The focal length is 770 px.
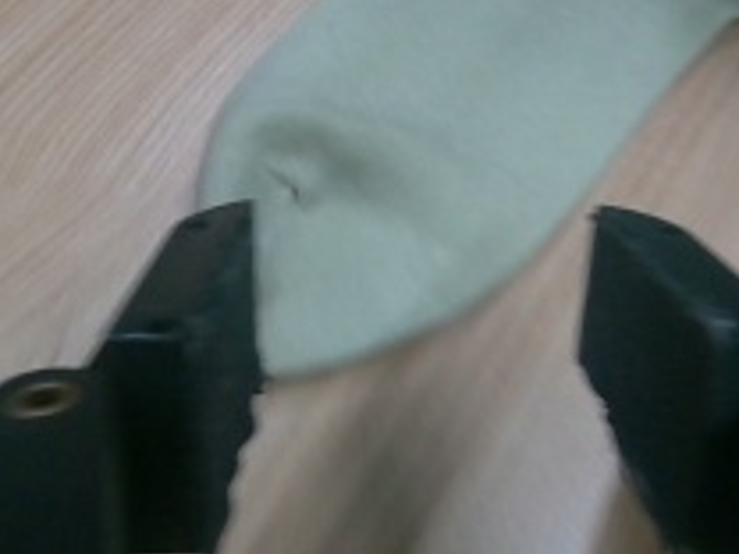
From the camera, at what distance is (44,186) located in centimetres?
15.7

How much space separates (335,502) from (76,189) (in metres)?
0.082

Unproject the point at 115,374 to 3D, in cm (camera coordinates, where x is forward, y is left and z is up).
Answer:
(7.4, 2.4, -0.9)

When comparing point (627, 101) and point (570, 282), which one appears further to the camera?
point (627, 101)

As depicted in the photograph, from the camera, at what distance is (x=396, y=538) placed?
13.3 centimetres

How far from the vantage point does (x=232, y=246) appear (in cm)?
9.1

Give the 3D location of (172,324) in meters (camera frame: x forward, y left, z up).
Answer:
(0.075, 0.019, -0.005)

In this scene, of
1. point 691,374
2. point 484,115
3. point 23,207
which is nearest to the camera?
point 691,374

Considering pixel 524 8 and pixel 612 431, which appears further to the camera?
pixel 524 8

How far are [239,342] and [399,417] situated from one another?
0.194 ft

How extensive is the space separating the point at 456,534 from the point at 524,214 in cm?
6.7

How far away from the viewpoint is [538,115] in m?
0.176

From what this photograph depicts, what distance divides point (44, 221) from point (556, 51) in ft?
0.403

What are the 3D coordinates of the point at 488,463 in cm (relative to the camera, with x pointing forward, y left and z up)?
(14.0, -2.1, -3.3)

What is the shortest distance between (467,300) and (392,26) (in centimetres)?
7.3

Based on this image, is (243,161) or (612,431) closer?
(612,431)

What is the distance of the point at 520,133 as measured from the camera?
173 millimetres

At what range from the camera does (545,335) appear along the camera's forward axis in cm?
15.2

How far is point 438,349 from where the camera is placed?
0.149 meters

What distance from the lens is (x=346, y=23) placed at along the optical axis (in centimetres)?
18.3

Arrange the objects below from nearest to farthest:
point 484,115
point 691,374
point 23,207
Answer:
point 691,374 < point 23,207 < point 484,115

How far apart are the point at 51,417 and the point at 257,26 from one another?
134 mm

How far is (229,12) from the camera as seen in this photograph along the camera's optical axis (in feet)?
0.597
